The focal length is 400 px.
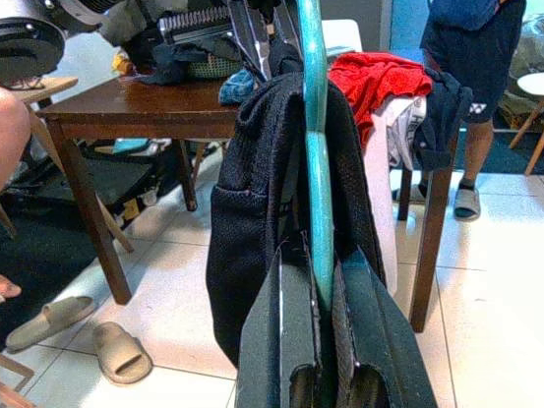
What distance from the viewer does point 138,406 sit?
104.3 cm

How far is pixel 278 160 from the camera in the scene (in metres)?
0.12

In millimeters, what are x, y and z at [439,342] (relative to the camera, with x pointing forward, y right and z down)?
(1017, 430, 357)

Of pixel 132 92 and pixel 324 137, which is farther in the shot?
pixel 132 92

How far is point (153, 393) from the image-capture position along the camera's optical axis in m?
1.07

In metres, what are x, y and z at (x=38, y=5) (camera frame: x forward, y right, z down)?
(0.278, -0.163, -0.139)

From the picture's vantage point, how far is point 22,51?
28.3 centimetres

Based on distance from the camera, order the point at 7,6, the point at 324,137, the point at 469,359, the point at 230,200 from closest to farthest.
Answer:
the point at 324,137
the point at 230,200
the point at 7,6
the point at 469,359

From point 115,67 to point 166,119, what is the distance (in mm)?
454

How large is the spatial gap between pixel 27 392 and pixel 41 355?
0.13m

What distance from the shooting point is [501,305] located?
110.0cm

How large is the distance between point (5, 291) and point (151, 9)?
2.645 feet

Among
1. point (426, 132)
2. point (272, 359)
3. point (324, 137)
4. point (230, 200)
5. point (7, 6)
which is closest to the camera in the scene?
point (272, 359)

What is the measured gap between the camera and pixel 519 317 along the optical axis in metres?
1.06

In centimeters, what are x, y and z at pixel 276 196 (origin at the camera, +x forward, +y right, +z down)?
(12.2, 0.2, -0.2)

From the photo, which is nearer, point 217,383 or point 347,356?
point 347,356

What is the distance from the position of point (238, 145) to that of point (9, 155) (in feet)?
2.67

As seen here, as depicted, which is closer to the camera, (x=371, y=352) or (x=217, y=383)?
(x=371, y=352)

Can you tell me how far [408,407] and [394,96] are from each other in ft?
2.46

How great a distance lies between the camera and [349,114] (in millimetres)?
106

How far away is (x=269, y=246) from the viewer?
0.12 meters

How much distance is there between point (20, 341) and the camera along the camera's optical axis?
1231mm

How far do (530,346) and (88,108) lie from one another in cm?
126.5
